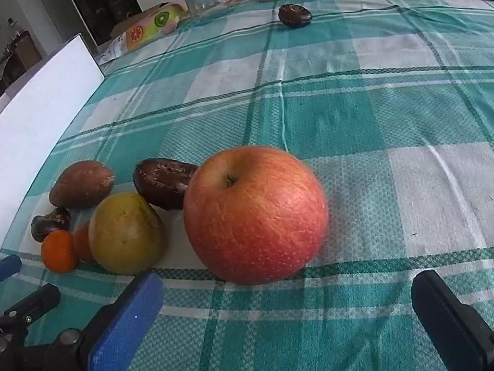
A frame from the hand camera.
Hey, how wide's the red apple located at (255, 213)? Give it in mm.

Roughly 64 mm

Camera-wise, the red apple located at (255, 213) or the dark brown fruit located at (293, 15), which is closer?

The red apple

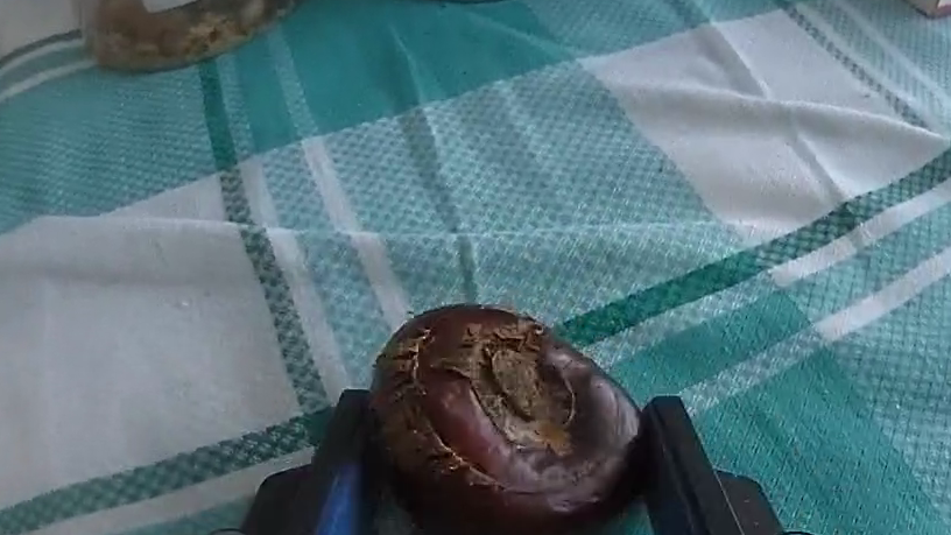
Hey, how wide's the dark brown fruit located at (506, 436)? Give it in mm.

Roughly 44 mm

